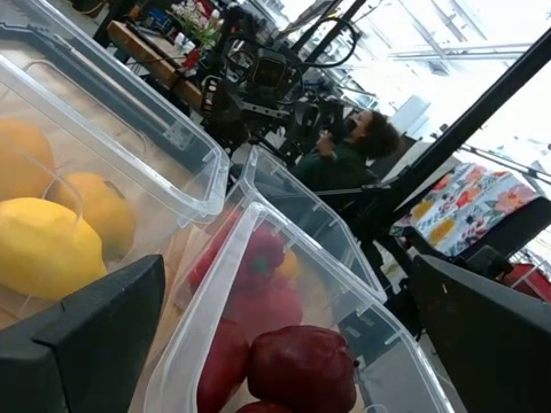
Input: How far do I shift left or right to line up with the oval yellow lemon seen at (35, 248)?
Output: Left by 144 millimeters
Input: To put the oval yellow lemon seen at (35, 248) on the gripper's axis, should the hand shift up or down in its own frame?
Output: Down
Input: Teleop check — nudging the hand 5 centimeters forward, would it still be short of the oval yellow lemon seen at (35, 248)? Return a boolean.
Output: True
